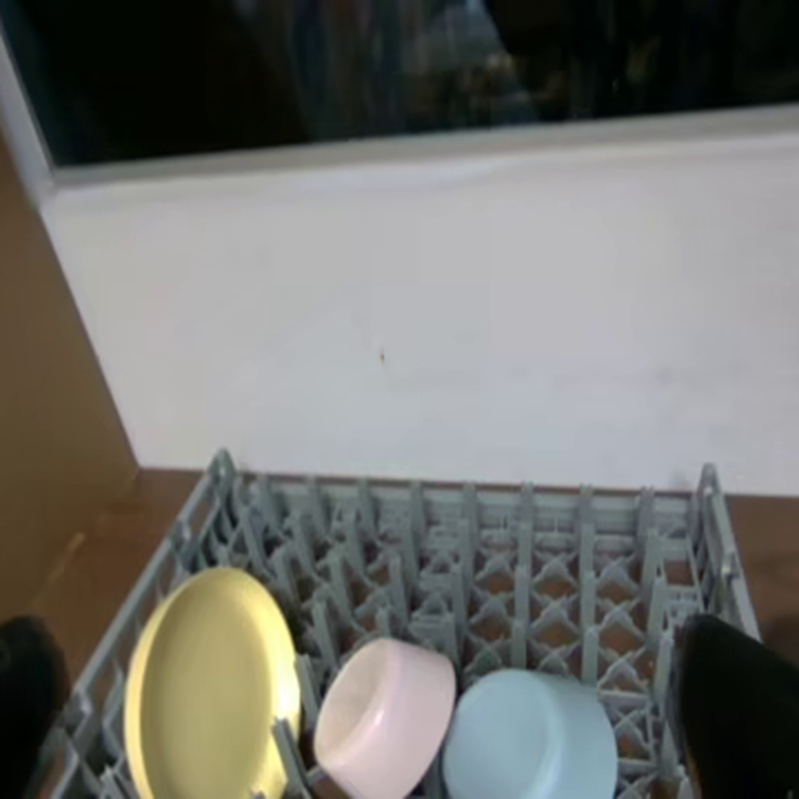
### Along the approach vector, what's the offset from the TCP to the light blue bowl at <529, 746> in inches?
9.2 in.

### How far forward, along the gripper's axis, is the cup at <385, 713> from the tips of the jaws in inches?
10.3 in.

### To get the light blue bowl at <529, 746> straight ahead of the gripper, up or down in its camera view?
Down.

### quick check: the cup at <385, 713> left or right of the tool tip
Right.

### How far must I translate sideways so my jaws align with the light blue bowl at <529, 746> in inches?
4.3 in to the right.

